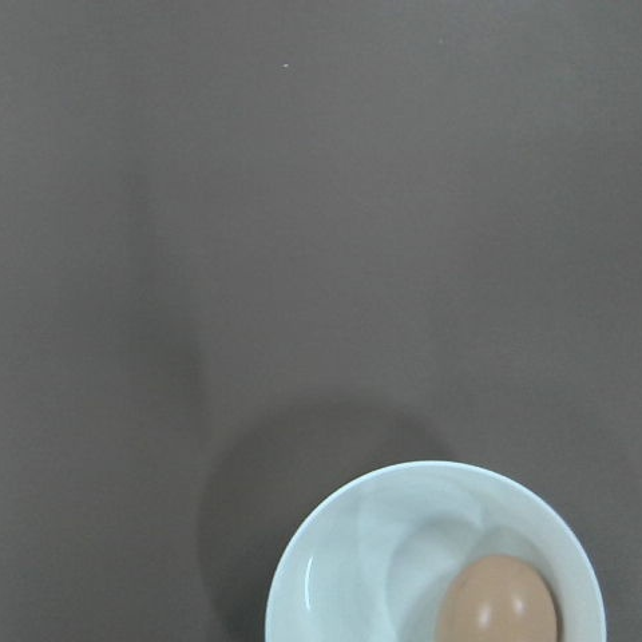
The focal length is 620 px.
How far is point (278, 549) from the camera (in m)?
0.269
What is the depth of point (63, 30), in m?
0.285
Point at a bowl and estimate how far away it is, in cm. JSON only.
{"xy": [368, 567], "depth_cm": 26.4}
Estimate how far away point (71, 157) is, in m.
0.281
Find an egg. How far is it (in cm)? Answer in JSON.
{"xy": [499, 601], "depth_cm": 23.6}
